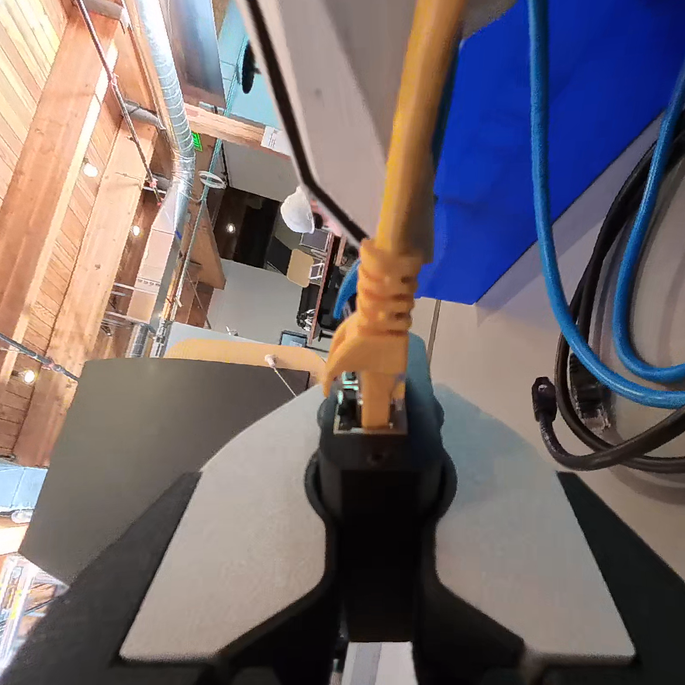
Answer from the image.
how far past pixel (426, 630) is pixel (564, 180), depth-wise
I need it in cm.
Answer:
21.4 centimetres
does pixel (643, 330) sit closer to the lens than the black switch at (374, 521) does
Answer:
no
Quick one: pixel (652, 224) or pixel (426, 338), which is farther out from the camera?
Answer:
pixel (426, 338)
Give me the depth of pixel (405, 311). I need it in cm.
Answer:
7.4 centimetres
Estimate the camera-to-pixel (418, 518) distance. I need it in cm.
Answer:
7.7 centimetres
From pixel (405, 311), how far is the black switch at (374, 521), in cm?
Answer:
3.6 centimetres
